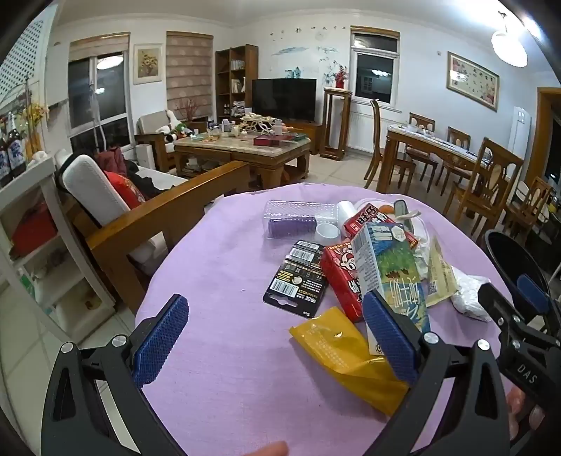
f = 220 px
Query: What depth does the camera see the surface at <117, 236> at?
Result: 0.57 metres.
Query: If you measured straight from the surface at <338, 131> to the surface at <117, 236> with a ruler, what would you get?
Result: 3.29 metres.
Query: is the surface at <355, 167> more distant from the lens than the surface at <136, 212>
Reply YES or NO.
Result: YES.
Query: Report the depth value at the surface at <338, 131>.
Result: 3.01 metres.
